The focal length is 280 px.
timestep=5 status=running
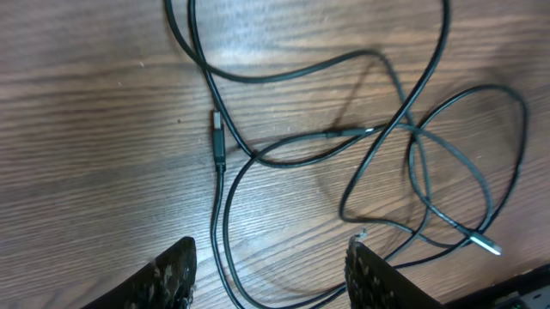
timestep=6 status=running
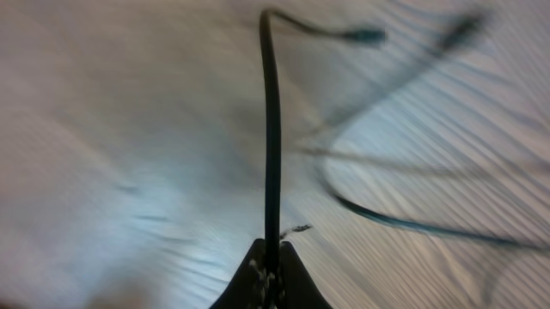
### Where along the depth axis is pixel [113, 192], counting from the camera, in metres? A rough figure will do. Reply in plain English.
The depth is 0.25 m.

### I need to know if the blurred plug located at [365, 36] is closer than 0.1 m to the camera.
nope

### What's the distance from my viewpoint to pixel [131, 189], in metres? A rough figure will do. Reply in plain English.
That's 0.25 m.

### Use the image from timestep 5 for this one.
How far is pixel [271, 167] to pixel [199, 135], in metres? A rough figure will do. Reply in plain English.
Straight line: 0.07 m.

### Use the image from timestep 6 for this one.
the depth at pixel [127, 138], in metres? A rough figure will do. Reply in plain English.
It's about 0.24 m away.

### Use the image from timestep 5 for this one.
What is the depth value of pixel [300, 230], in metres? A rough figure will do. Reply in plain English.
Depth: 0.27 m.

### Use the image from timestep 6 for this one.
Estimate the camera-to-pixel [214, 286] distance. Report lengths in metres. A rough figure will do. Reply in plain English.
Pixel [214, 286] sits about 0.27 m away.

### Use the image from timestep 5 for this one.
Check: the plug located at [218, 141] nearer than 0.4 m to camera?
yep

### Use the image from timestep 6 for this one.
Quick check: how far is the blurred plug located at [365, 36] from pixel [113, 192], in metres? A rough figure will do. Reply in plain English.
Around 0.25 m.

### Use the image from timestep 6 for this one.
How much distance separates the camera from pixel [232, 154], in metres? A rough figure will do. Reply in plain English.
Roughly 0.24 m.

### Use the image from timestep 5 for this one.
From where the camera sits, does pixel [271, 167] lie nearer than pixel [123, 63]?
nope

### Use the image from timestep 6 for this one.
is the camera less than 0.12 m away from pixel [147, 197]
nope

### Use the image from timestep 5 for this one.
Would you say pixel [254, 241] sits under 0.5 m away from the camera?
yep

